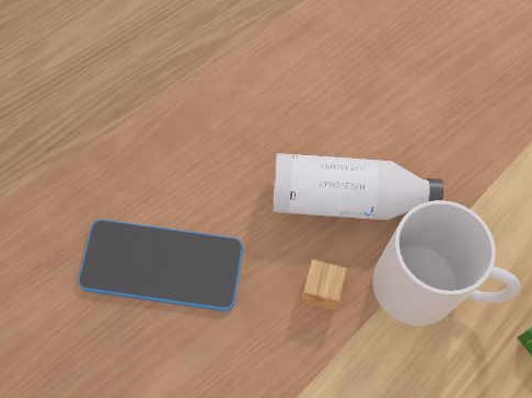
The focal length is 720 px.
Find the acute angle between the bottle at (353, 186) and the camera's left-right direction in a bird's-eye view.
3°.
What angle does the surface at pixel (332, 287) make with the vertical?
90°.
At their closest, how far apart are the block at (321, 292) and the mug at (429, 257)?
3.0 cm.
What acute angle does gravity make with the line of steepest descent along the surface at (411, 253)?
90°.
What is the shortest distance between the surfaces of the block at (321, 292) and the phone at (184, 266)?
6.2 cm.
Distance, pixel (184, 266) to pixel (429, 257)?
24.2 cm.
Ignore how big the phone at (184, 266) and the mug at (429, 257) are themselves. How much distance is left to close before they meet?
13.0 cm.
